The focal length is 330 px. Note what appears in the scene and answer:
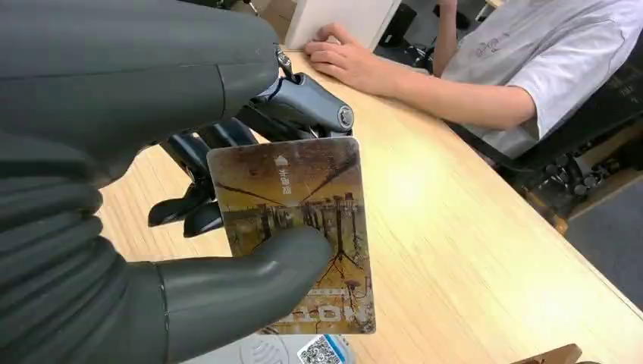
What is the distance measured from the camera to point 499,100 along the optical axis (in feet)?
1.684

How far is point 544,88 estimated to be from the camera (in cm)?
52.5

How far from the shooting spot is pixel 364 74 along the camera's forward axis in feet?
1.604
